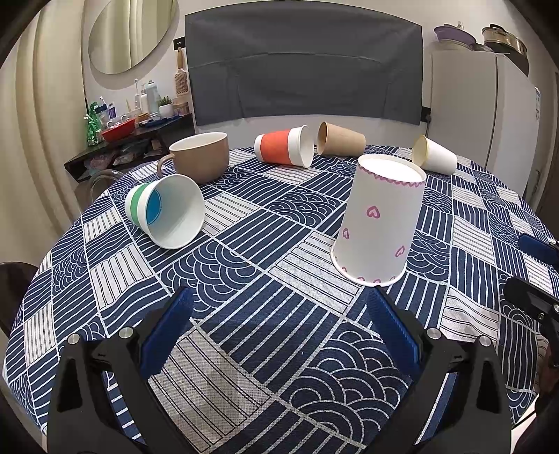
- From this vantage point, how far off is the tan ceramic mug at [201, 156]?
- Around 0.293 m.
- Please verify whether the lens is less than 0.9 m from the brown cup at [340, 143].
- Yes.
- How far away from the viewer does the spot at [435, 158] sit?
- Around 0.330 m.
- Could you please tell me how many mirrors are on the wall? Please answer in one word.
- One
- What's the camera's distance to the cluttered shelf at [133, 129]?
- Around 0.713 m.
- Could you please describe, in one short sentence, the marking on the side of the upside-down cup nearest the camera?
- It has pink heart shapes on its side.
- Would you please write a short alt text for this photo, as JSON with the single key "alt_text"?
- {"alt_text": "Several cups, some lying on their sides, on a table with a dark blue and white patterned cloth, with black gripper fingers in the foreground."}
